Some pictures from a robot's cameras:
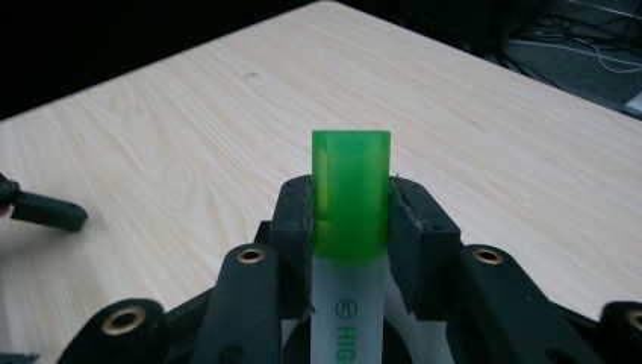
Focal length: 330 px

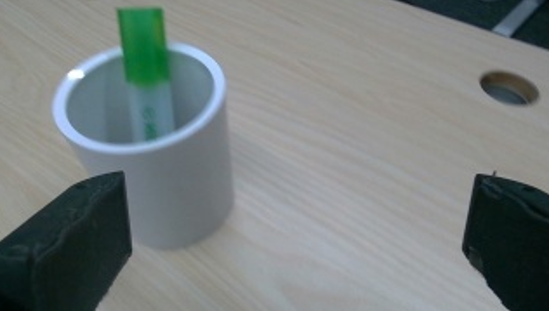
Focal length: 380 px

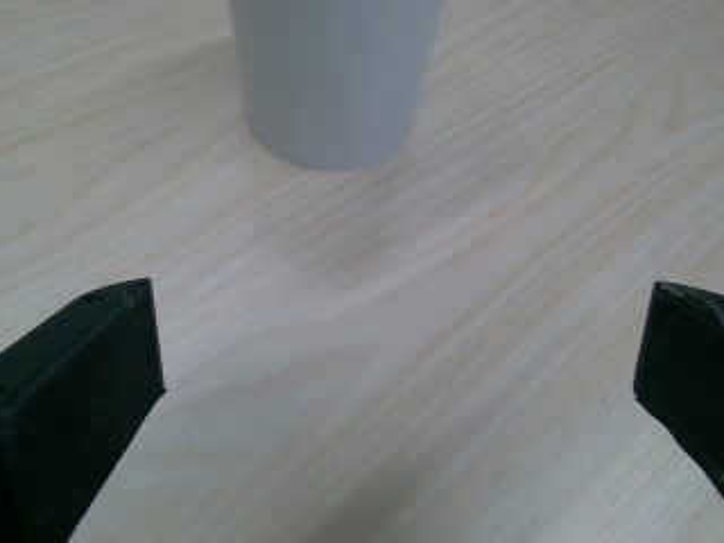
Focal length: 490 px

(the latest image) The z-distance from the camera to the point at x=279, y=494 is 5.9 inches.
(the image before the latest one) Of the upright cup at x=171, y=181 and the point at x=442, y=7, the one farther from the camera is the point at x=442, y=7.
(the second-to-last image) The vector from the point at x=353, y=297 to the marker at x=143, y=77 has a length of 6.9 inches.
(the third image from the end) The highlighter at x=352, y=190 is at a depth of 3.7 inches.
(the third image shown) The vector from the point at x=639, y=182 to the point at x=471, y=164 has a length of 3.2 inches.
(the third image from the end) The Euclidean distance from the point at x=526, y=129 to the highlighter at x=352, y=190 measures 11.3 inches.
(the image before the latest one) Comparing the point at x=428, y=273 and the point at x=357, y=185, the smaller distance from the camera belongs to the point at x=428, y=273.
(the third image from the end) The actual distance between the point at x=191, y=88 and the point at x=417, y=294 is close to 14.3 inches.
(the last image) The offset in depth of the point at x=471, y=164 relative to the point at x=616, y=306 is 1.3 inches.
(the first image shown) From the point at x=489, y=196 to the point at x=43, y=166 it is 15.2 inches.
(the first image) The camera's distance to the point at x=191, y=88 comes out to 14.5 inches.
